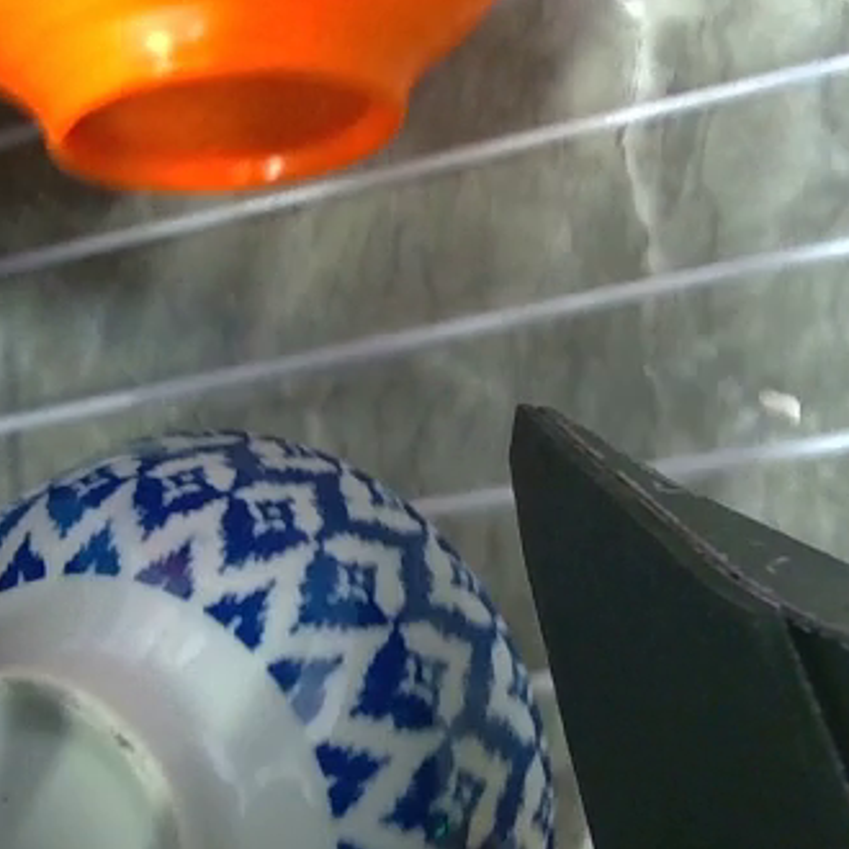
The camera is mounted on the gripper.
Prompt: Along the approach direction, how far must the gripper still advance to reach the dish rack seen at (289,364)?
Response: About 3.8 cm along the axis.

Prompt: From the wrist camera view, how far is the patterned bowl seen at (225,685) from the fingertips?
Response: I'd put it at 5.0 cm.

